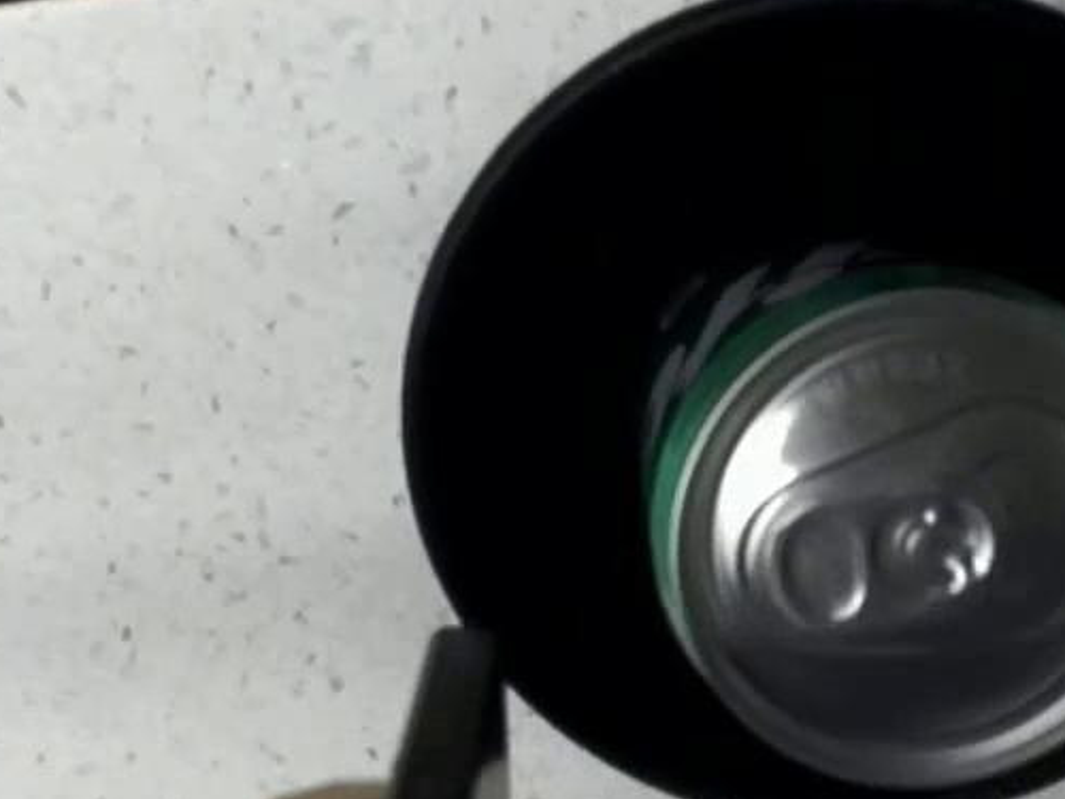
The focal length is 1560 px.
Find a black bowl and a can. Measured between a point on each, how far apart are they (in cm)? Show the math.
Black bowl: pixel (906, 113), depth: about 21.5 cm
Can: pixel (916, 486), depth: about 16.9 cm
Offset across the image: about 5.3 cm
Depth offset = 21.5 - 16.9 = 4.6 cm
Straight-line distance = sqrt(offset across the image^2 + depth offset^2) = sqrt(5.3^2 + 4.6^2) = 7.0 cm
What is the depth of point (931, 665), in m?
0.178
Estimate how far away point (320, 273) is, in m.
0.271
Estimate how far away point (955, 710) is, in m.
0.180
